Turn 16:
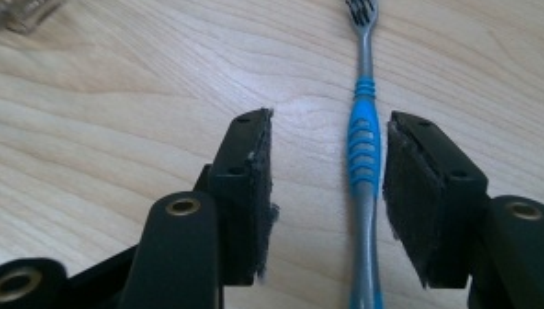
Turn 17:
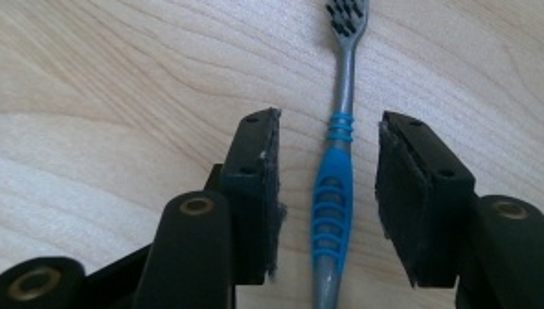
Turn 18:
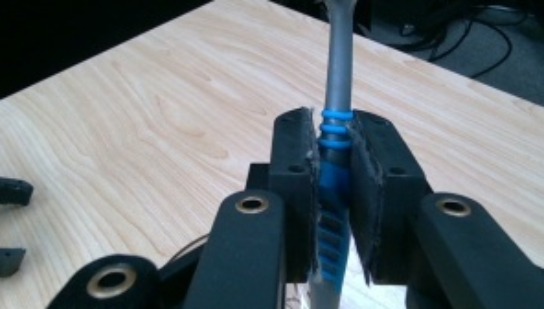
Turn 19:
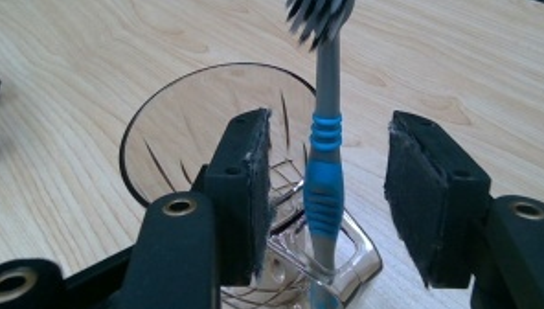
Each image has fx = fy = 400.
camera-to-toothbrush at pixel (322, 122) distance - 4.1 inches
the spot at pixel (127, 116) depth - 12.2 inches
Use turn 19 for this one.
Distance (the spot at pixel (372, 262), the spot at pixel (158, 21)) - 13.4 inches
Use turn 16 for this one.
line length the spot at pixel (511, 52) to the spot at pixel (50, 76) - 8.0 inches
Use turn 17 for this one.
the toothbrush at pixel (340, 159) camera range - 4.8 inches
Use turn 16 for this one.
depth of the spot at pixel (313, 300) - 5.6 inches
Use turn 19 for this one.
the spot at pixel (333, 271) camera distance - 5.0 inches
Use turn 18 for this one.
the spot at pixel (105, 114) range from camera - 17.4 inches
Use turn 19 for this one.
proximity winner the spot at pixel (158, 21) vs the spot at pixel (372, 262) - the spot at pixel (372, 262)
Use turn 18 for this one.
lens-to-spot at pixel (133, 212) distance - 13.5 inches
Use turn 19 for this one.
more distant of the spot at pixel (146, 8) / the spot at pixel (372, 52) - the spot at pixel (146, 8)
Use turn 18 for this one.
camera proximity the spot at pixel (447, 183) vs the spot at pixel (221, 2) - the spot at pixel (447, 183)
